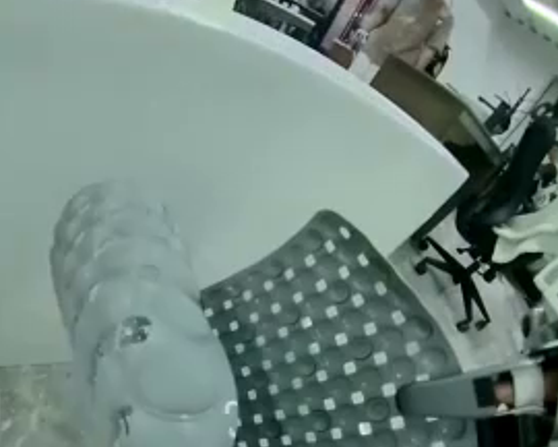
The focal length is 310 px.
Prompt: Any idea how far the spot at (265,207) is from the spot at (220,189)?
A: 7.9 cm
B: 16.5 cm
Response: A

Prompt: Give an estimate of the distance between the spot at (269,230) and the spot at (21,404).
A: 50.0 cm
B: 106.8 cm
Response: A

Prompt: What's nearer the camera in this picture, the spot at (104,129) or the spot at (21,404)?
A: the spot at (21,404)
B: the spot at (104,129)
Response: B

